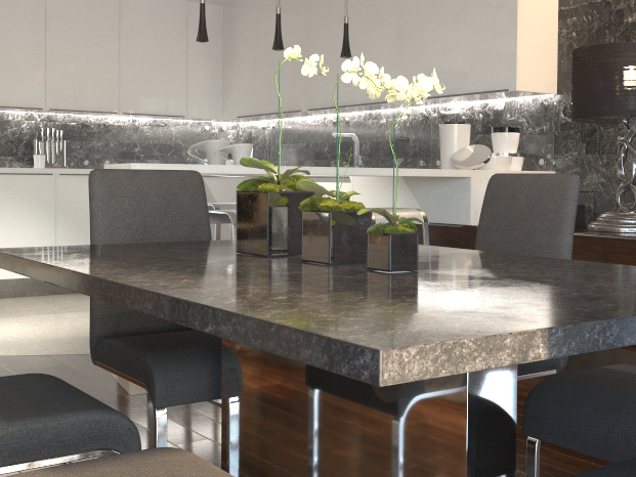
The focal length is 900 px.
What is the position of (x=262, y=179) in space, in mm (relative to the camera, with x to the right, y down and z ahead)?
(-128, -138, 2115)

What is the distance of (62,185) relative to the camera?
7217mm

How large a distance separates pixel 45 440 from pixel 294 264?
0.59 m

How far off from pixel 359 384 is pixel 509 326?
0.71 m

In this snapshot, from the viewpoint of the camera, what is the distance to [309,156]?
25.0ft

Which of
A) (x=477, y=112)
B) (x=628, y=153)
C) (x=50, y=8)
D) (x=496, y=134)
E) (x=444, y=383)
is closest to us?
(x=444, y=383)

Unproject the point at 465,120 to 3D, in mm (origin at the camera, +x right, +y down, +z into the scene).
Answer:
(998, -799, 6014)

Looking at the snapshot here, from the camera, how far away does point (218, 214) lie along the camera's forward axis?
13.2 ft

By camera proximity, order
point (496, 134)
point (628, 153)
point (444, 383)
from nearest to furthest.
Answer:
1. point (444, 383)
2. point (628, 153)
3. point (496, 134)

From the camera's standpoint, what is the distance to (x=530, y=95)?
5467 millimetres

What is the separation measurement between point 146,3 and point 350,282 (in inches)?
264

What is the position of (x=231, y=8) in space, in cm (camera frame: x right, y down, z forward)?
(-76, -205, 802)

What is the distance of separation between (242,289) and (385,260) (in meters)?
0.37

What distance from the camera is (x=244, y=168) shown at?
4.22 m

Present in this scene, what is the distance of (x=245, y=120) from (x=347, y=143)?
4.75ft

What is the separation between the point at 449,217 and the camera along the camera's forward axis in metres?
5.18

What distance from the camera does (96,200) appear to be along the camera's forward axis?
8.90 ft

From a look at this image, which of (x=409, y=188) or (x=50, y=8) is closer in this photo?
(x=409, y=188)

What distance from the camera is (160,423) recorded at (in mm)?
2319

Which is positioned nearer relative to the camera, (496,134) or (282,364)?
(282,364)

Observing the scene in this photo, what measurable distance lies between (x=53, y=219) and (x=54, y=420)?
570 cm

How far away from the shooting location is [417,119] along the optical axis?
6.43 meters

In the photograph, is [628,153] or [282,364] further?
[628,153]
